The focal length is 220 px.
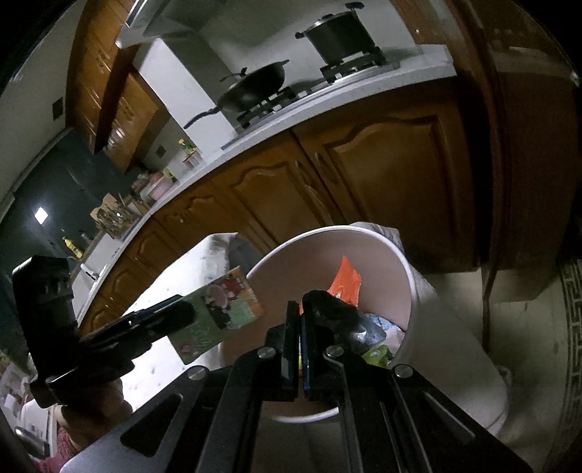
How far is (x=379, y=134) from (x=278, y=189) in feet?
1.33

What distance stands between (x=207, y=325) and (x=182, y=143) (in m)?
1.68

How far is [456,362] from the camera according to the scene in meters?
0.24

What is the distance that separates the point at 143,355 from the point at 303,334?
43.1 cm

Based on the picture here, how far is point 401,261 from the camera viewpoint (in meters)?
0.17

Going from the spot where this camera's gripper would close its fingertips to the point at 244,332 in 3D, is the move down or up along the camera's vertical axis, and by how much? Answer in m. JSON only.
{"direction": "down", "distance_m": 0.060}

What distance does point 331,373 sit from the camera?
2.88 inches

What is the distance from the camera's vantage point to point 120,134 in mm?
1207

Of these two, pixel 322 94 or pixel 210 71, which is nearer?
pixel 322 94

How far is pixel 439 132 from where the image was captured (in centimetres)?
40.1

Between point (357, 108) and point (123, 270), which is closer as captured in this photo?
point (357, 108)

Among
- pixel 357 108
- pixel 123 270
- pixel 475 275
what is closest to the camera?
pixel 357 108

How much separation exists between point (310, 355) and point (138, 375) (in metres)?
0.43

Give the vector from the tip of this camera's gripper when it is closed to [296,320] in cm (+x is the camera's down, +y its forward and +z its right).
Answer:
(-0.2, -2.4, -0.1)

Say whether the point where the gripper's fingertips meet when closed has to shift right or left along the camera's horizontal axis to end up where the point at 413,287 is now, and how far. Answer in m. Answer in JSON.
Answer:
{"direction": "right", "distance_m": 0.085}

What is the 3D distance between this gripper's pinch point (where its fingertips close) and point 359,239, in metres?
0.13

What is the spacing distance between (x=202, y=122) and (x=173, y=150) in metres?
0.81

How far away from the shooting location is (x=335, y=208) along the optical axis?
0.75 m

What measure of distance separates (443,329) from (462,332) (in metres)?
0.04

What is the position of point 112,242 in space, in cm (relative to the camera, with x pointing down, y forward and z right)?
(-6.6, 152.5, -165.6)

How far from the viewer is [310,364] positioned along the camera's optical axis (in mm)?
76

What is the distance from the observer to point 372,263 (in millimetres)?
246

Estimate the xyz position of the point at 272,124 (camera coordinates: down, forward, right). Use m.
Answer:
(-0.351, 0.558, -0.064)

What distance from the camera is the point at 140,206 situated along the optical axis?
165.1 centimetres

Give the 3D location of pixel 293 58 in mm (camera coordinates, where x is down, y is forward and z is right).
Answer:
(-928, 793, -8)

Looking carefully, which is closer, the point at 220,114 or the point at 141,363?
the point at 141,363

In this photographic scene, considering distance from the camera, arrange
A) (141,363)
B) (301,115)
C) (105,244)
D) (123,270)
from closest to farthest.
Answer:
(141,363), (301,115), (123,270), (105,244)
